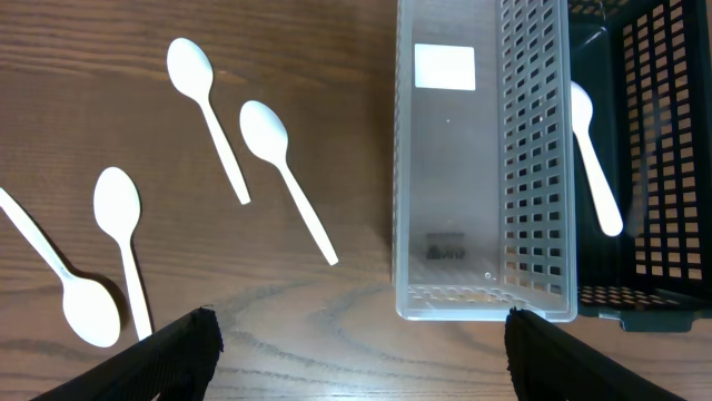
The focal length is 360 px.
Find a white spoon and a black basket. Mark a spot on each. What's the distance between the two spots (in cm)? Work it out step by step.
White spoon: at (263, 128), depth ≈ 33.1 cm
Black basket: at (639, 38), depth ≈ 33.8 cm
Difference across the image ≈ 36.4 cm
Depth difference = 33.8 − 33.1 = 0.7 cm
Straight-line distance = √(difference across the image² + depth difference²) = √(36.4² + 0.7²) = 36.4 cm
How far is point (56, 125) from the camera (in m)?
0.316
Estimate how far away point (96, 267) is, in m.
0.307
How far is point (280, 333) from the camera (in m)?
0.316
